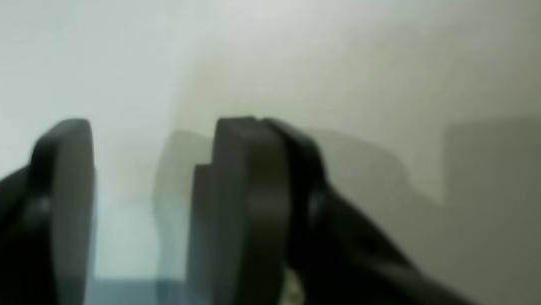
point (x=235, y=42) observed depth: 14.3 centimeters
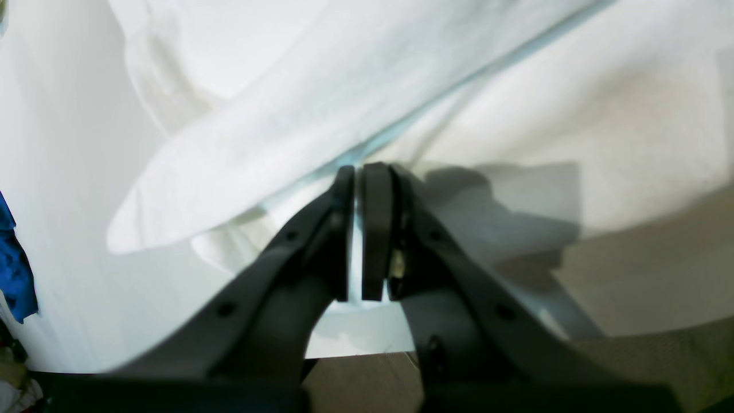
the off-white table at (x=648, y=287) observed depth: 10.5 centimeters
